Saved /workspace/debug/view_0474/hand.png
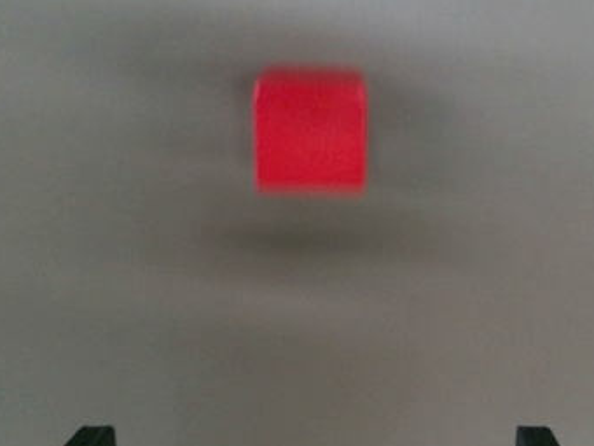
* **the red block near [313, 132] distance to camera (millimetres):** 293
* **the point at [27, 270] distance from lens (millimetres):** 375
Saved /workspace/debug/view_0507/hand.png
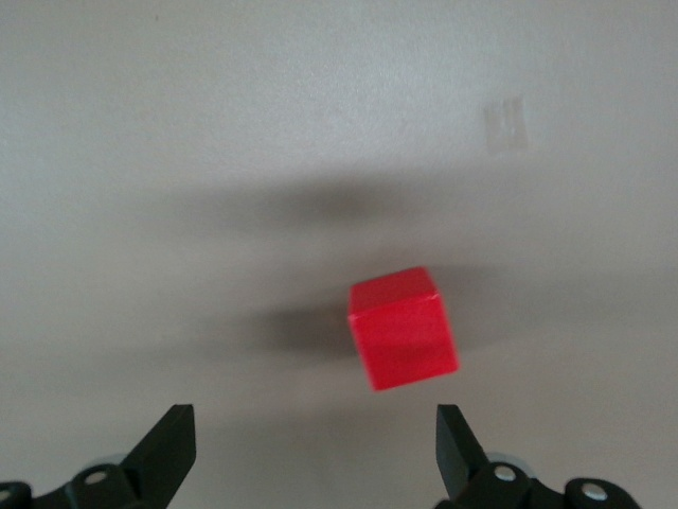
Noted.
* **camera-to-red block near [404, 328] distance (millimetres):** 214
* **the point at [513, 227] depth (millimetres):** 244
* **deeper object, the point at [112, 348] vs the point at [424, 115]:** point at [112, 348]
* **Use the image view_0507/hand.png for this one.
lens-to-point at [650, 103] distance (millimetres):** 224
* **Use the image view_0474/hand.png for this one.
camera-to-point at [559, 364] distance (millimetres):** 388
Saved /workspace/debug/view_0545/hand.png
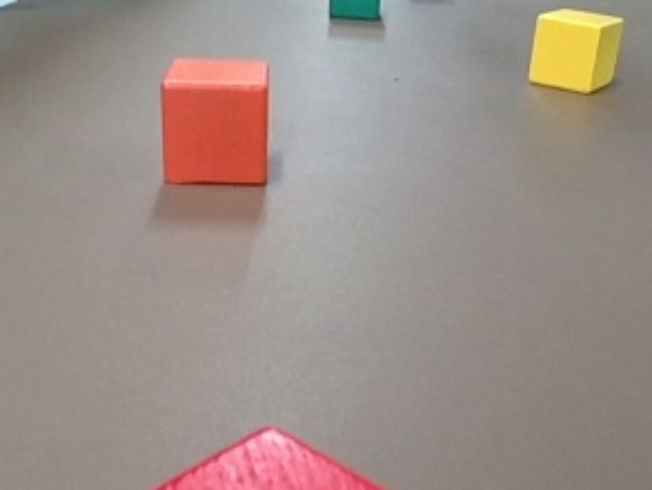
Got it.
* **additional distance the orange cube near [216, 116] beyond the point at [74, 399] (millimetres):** 156
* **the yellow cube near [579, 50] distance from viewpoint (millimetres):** 620
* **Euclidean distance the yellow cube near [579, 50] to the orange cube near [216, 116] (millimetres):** 326
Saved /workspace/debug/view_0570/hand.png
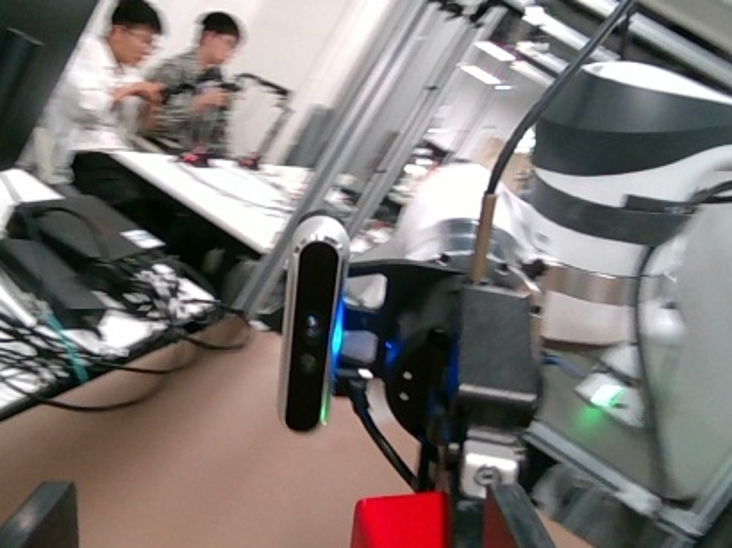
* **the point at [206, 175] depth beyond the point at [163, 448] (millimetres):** 1629
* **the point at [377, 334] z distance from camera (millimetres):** 363
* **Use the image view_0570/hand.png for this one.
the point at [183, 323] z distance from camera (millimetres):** 1137
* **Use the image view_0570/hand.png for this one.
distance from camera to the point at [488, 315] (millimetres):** 317
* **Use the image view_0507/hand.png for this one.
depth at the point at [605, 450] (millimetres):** 284
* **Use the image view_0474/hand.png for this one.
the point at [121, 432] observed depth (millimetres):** 413
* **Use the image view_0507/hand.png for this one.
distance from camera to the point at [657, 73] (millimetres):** 220
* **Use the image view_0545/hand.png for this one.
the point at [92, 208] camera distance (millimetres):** 382
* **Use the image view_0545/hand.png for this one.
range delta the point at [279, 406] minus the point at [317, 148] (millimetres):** -226
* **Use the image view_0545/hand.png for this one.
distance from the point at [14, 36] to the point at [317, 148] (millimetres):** 355
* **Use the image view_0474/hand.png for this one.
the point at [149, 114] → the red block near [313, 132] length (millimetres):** 94
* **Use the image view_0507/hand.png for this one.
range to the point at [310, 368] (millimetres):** 272
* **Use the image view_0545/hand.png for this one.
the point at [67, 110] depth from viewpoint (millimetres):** 520
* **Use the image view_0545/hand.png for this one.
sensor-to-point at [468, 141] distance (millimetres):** 506
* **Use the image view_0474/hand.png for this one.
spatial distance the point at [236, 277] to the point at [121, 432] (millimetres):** 124
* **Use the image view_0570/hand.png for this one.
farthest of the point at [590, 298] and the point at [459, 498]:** point at [590, 298]
